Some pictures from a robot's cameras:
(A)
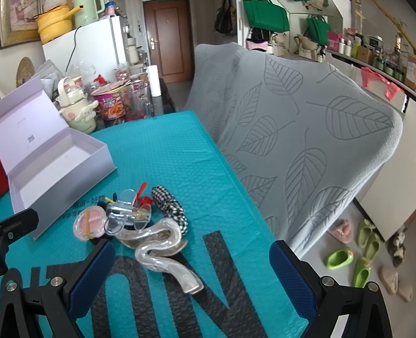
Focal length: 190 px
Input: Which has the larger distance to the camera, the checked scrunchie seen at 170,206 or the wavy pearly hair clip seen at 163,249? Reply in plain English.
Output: The checked scrunchie is farther.
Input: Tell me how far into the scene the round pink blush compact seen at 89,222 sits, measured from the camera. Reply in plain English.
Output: 7.9 inches, roughly.
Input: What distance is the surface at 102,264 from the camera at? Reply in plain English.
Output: About 3.2 inches.
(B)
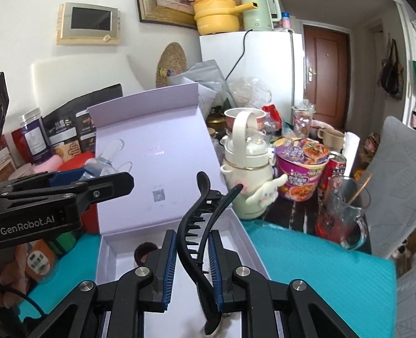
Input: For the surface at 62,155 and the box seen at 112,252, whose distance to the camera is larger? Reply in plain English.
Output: That would be the surface at 62,155.
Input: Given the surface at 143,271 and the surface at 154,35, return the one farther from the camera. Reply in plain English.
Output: I think the surface at 154,35.
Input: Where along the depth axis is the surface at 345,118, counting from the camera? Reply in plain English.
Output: The camera is 109.4 inches from the surface at 345,118.
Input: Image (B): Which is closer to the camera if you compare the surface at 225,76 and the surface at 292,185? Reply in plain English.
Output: The surface at 292,185 is nearer.
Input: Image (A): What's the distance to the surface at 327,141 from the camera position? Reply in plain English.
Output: Somewhere near 11.4 inches.
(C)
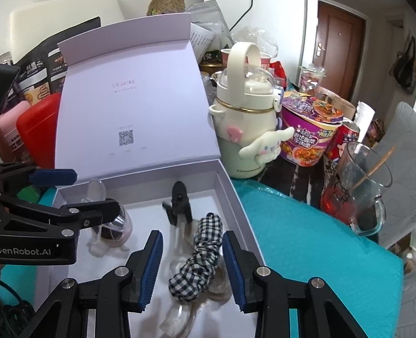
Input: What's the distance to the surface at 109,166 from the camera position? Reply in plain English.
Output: Roughly 7.9 inches.
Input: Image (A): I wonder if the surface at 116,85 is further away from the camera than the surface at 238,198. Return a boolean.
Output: True
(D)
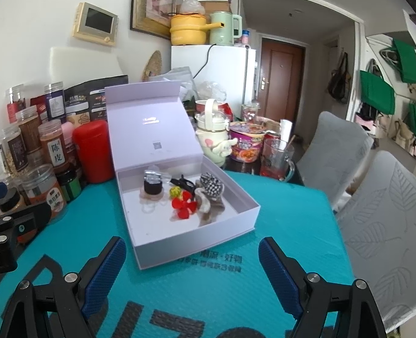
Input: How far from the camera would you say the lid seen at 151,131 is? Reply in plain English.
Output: That's 17.8 inches.
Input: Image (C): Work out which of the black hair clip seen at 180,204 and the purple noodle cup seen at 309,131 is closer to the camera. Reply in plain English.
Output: The black hair clip, I think.
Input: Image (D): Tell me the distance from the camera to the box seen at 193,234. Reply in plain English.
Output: It's about 10.2 inches away.
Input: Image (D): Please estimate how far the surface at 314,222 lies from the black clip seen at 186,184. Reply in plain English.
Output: Somewhere around 11.9 inches.
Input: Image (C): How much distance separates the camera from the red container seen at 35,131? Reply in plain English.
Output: I'd estimate 7.3 inches.
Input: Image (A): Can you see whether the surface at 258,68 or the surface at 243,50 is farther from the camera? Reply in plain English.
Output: The surface at 243,50 is further away.
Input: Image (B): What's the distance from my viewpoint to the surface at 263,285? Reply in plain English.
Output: Estimated at 2.5 inches.
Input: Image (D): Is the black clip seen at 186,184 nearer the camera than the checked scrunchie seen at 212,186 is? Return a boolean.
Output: False
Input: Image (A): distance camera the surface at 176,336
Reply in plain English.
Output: Looks like 5.2 inches.
